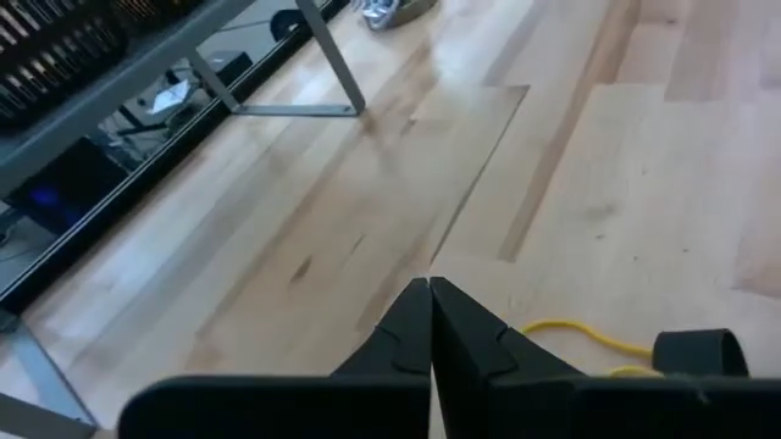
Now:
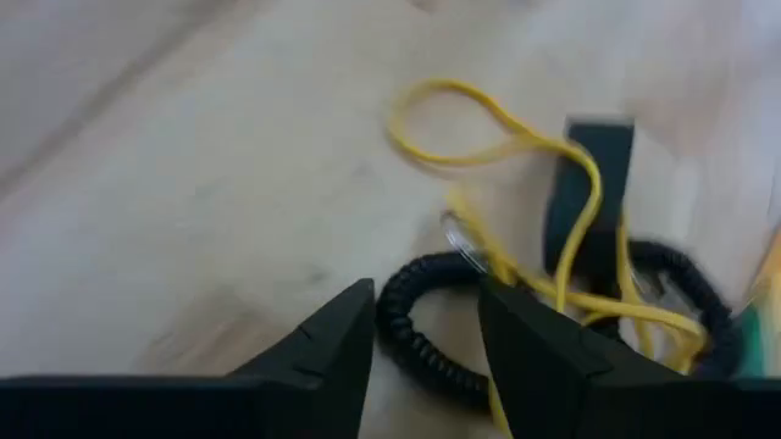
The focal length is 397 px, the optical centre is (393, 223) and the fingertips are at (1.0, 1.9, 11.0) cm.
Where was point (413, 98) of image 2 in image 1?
[532, 329]
